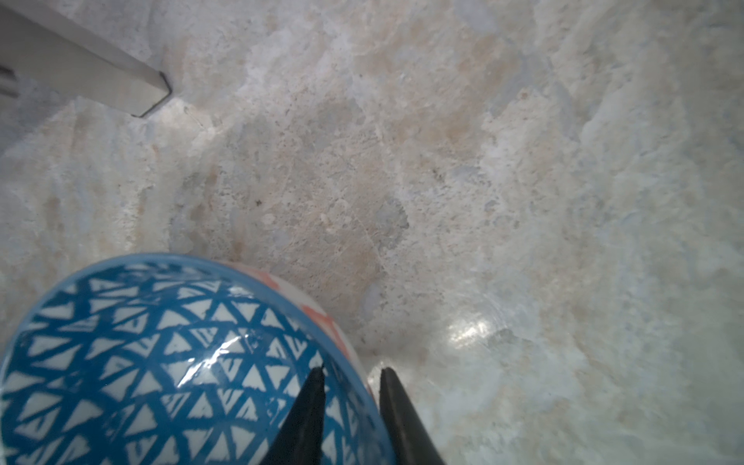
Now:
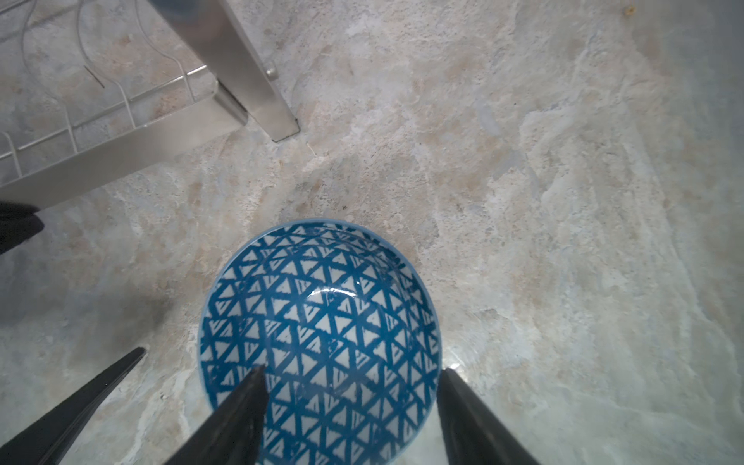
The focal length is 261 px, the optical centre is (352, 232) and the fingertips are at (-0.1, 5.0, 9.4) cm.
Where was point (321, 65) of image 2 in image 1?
out of view
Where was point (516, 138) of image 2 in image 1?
[529, 32]
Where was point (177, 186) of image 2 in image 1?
[29, 207]
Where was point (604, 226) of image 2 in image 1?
[703, 168]
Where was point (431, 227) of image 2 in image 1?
[396, 214]
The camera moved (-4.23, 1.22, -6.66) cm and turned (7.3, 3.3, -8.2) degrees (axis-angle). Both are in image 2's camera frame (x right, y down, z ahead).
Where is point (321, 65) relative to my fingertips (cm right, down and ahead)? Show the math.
Same point in image 1: out of view, so can't triangulate
Depth by eye ~ 18.7 cm
Right of the camera ~ -2.2 cm
Down from the camera ~ -11.2 cm
From the fingertips = (right, down, depth) - fingertips = (-2.2, -11.2, 18.7) - (-0.1, 5.0, 9.4) = (-2.1, -16.2, 9.3) cm
Between the fingers? no
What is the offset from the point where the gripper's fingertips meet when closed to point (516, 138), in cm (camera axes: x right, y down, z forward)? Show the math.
Same point in image 1: (529, 32)
Lens distortion: small
Corrected for the turn = (529, 32) rotated by (-7.3, -3.3, 8.2) degrees = (517, 109)
Parallax in y = 109 - 138 = -29 px
Pixels from centre = 109 - 232 = -123 px
Depth = (focal length * move down - pixels from centre * move ahead) / parallax = (261 * 1.22 - (-123) * (-6.66)) / (-29) = (318.42 - 819.18) / (-29) = -500.76 / (-29) = 17.3 cm
Right of the camera ~ 11.0 cm
Down from the camera ~ -5.8 cm
From the fingertips = (right, down, depth) - fingertips = (11.0, -5.8, 17.3) - (-0.1, 5.0, 9.4) = (11.1, -10.8, 7.9) cm
Between the fingers? no
